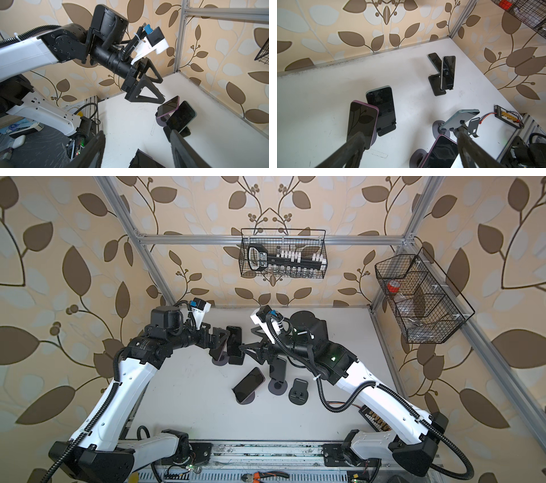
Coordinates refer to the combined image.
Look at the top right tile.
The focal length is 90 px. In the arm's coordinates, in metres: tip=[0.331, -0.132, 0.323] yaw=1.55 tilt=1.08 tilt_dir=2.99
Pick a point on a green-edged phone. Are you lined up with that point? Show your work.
Green-edged phone: at (381, 104)
Going straight down, the gripper lands at: (392, 147)
Offset right in the picture ≈ -0.051 m
Offset up in the picture ≈ 0.095 m
Picture right, in the arm's axes = (cos(yaw), sin(yaw)) = (cos(1.55), sin(1.55)) = (0.021, 1.000)
Picture up, in the arm's axes = (-sin(yaw), cos(yaw)) = (-1.000, 0.021)
Move = offset right × picture right + offset up × picture up = -0.051 × (0.021, 1.000) + 0.095 × (-1.000, 0.021) = (-0.096, -0.049) m
Goal = tip + move = (0.331, -0.132) + (-0.096, -0.049) = (0.235, -0.181) m
Distance to move = √((-0.096)² + (-0.049)²) = 0.108 m
Lined up (within 0.02 m)? 0.108 ≥ 0.02, so no
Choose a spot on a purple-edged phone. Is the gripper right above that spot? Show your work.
Purple-edged phone: at (362, 123)
Going straight down, the gripper lands at: (392, 147)
Offset right in the picture ≈ -0.091 m
Offset up in the picture ≈ 0.045 m
Picture right, in the arm's axes = (cos(yaw), sin(yaw)) = (cos(1.55), sin(1.55)) = (0.021, 1.000)
Picture up, in the arm's axes = (-sin(yaw), cos(yaw)) = (-1.000, 0.021)
Move = offset right × picture right + offset up × picture up = -0.091 × (0.021, 1.000) + 0.045 × (-1.000, 0.021) = (-0.047, -0.090) m
Goal = tip + move = (0.331, -0.132) + (-0.047, -0.090) = (0.284, -0.222) m
Distance to move = √((-0.047)² + (-0.090)²) = 0.102 m
Lined up (within 0.02 m)? 0.102 ≥ 0.02, so no
